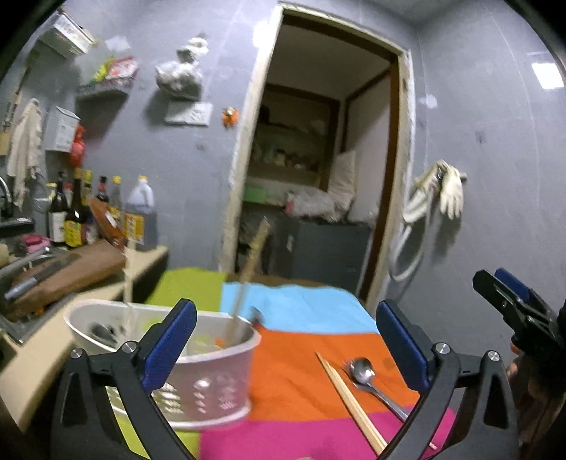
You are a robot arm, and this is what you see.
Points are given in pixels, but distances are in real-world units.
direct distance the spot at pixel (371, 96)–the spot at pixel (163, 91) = 1516 millimeters
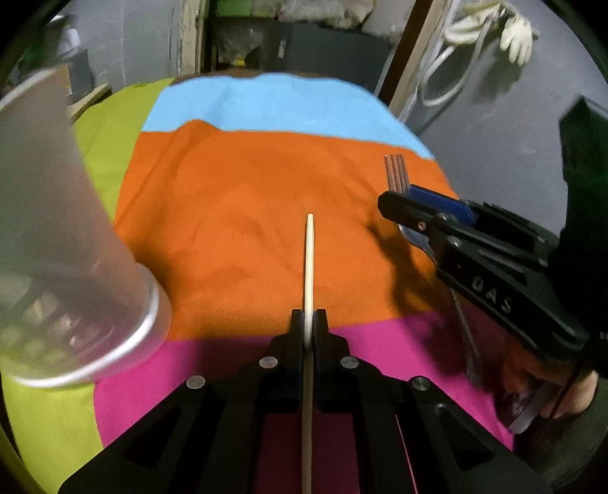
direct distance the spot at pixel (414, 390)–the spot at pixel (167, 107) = 337 millimeters
